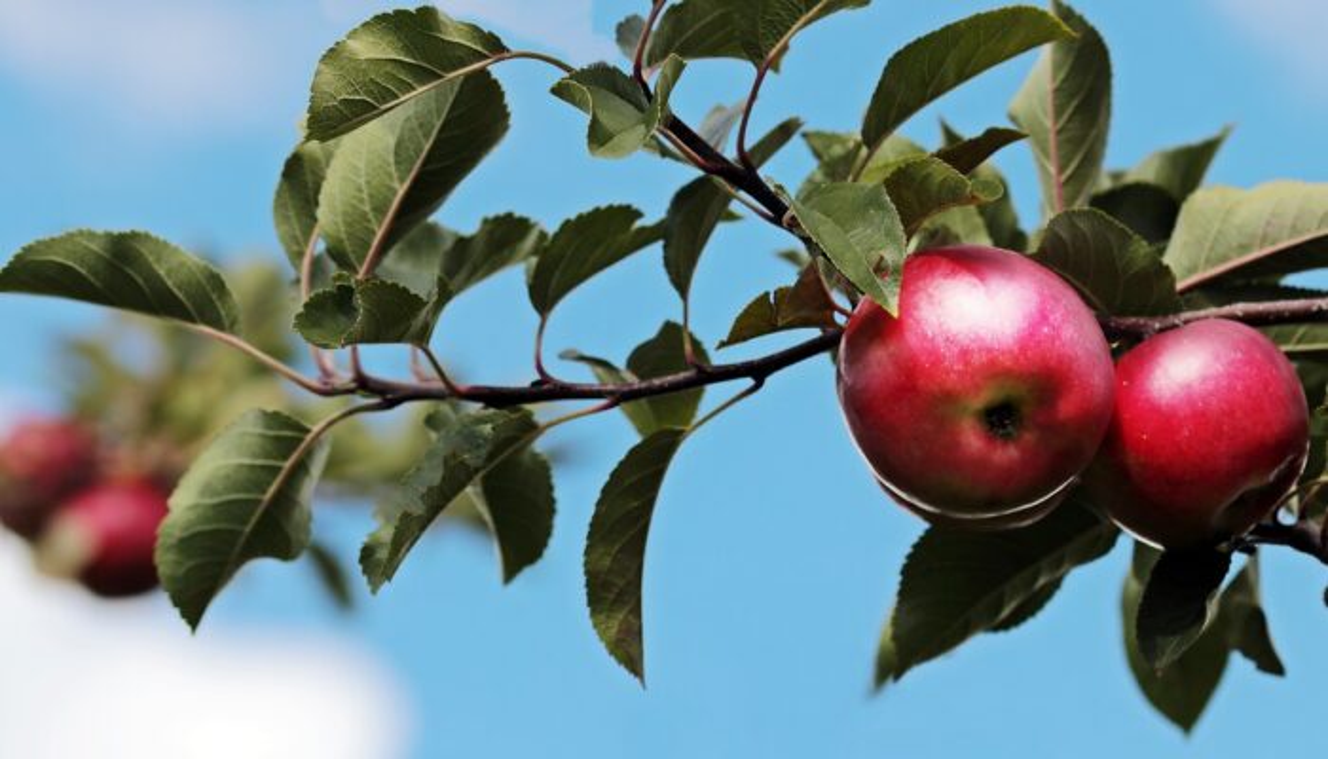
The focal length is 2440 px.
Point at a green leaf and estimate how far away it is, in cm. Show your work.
Position in the image: (625, 545)
Opposite edges: (609, 653), (647, 437)
Apparent size = sqrt((647 - 609)^2 + (653 - 437)^2) = 219 px
True size: about 5.9 cm
Depth = focal length * true size / apparent size = 2440 * 5.9 / 219 = 65.7 cm
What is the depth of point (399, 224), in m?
0.685
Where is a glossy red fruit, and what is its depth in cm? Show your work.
Position in the image: (976, 386)
Opposite edges: (957, 249), (998, 526)
Apparent size = sqrt((998 - 957)^2 + (526 - 249)^2) = 280 px
True size: about 6.7 cm
Depth = focal length * true size / apparent size = 2440 * 6.7 / 280 = 58.4 cm
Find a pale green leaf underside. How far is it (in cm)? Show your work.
Position in the image: (238, 507)
Opposite edges: (171, 600), (300, 422)
Apparent size = sqrt((300 - 171)^2 + (600 - 422)^2) = 220 px
True size: about 6.3 cm
Depth = focal length * true size / apparent size = 2440 * 6.3 / 220 = 69.9 cm
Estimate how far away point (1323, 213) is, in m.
0.650
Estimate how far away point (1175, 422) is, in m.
0.598
